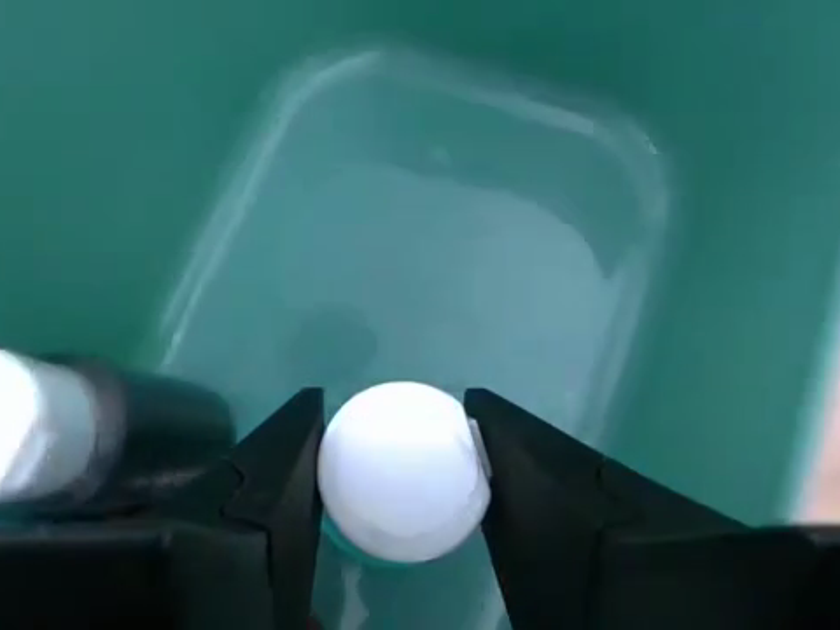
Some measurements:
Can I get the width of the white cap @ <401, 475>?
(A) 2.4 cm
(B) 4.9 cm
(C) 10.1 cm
(A) 2.4 cm
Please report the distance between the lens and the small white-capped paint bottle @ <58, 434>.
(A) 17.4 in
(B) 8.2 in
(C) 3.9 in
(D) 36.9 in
(C) 3.9 in
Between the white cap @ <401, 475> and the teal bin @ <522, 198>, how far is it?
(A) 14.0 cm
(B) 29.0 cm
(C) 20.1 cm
(A) 14.0 cm
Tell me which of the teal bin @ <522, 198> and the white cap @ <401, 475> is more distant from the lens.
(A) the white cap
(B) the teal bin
(B) the teal bin
